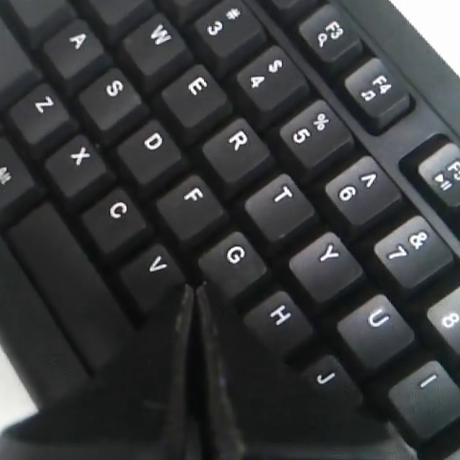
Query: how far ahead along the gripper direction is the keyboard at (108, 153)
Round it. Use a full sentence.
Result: To be level with the keyboard at (108, 153), the gripper must still advance 3 cm.
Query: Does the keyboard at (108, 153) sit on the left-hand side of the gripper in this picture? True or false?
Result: True.
